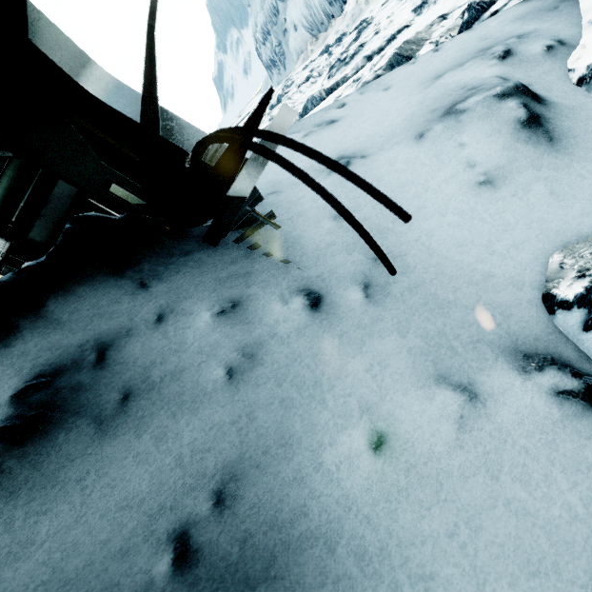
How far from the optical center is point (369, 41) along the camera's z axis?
6.27m

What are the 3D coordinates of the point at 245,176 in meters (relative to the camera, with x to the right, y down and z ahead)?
(-0.13, -0.30, 0.77)

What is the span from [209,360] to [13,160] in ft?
16.0

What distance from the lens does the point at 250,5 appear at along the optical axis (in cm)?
1917

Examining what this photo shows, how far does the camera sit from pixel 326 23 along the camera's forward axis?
47.8 feet

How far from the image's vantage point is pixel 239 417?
3.34ft

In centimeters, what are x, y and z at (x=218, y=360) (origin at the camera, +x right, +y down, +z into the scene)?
(-29, 24, 114)

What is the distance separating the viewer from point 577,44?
1821mm

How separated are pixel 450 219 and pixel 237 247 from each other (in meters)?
1.01

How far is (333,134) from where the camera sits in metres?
2.15

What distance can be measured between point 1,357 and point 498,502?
5.50 feet

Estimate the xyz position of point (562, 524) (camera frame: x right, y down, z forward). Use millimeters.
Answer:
(654, 560, 745)

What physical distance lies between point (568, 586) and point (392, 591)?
15.3 inches

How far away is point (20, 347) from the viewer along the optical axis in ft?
3.81

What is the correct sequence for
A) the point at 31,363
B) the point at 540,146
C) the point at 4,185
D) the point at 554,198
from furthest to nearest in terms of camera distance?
the point at 4,185 > the point at 540,146 > the point at 554,198 > the point at 31,363

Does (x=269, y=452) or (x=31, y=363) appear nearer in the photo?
(x=269, y=452)

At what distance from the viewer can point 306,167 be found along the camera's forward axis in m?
2.01

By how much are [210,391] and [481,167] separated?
1.56 meters

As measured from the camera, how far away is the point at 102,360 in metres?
1.15

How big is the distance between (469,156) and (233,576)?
73.4 inches

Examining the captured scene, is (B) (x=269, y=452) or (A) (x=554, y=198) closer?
(B) (x=269, y=452)

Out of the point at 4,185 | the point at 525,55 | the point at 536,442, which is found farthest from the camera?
the point at 4,185

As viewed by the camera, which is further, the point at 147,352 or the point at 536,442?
the point at 147,352
